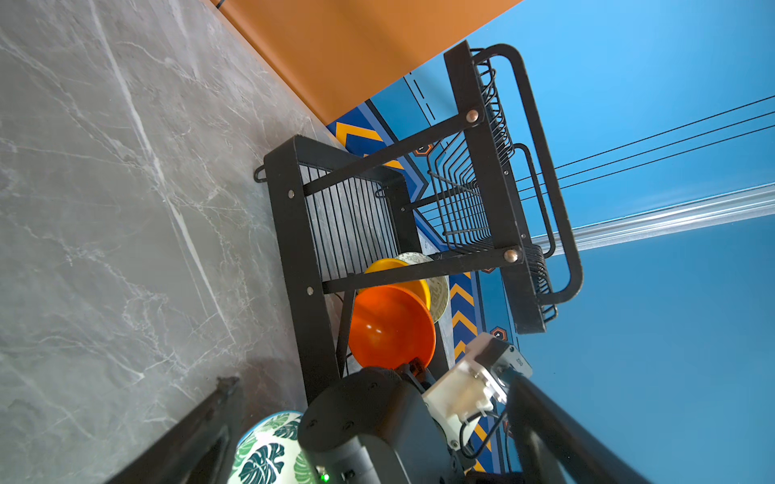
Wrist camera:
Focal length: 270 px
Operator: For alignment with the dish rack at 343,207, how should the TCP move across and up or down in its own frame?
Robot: 5.8 cm to the left, 6.9 cm down.
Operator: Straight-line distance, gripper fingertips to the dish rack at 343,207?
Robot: About 36.3 cm.
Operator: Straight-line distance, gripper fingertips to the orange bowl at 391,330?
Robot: About 24.8 cm.
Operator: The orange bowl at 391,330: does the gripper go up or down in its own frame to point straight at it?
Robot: Down.
